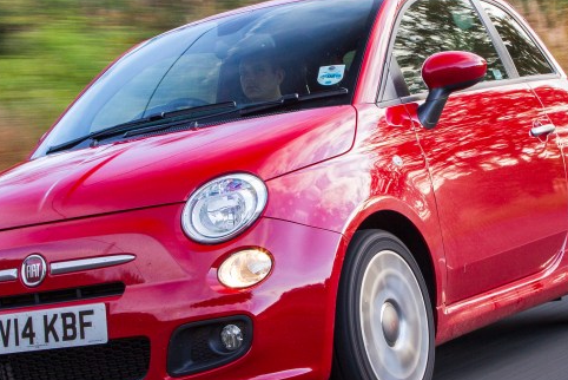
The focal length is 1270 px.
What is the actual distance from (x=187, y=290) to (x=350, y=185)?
0.70 m

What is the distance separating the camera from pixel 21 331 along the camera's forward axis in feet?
13.0

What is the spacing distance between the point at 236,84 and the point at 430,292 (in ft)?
3.54

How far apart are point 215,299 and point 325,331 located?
1.23 ft

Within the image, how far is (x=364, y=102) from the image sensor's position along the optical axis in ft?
14.9

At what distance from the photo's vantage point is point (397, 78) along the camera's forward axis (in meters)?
4.79

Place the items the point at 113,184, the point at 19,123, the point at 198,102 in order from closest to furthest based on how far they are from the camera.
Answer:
the point at 113,184
the point at 198,102
the point at 19,123

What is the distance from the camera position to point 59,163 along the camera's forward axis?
14.9ft

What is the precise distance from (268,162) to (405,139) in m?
0.73

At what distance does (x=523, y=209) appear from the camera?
520cm

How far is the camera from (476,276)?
15.9 feet

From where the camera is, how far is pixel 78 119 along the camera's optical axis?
523cm

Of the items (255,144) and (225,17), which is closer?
(255,144)

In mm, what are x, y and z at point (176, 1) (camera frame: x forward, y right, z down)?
(13817, -1174, -2047)

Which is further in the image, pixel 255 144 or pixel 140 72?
pixel 140 72

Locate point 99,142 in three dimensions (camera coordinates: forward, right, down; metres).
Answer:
(4.81, -0.70, -0.18)

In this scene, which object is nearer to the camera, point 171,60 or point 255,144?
point 255,144

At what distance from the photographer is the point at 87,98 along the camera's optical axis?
5.40 metres

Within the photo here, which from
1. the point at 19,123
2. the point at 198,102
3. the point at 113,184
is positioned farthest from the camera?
the point at 19,123

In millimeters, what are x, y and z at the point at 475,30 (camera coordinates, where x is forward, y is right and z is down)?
(5596, 846, -705)

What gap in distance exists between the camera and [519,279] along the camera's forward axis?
5.18 meters

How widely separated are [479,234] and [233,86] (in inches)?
42.8

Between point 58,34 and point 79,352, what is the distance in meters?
7.90
